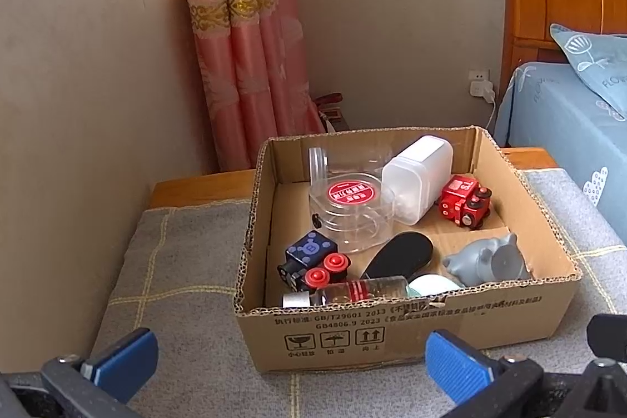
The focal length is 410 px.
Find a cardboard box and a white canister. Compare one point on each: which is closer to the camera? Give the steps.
Cardboard box: pixel (408, 333), depth ≈ 27.5 cm
White canister: pixel (416, 177), depth ≈ 36.6 cm
Depths: 27.5 < 36.6
Closer to the camera: cardboard box
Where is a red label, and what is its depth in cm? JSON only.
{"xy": [352, 192], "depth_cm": 38.3}
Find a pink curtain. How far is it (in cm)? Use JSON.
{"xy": [240, 27], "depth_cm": 65.2}
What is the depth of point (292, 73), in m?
1.024
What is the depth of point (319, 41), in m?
1.298
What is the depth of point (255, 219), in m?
0.344
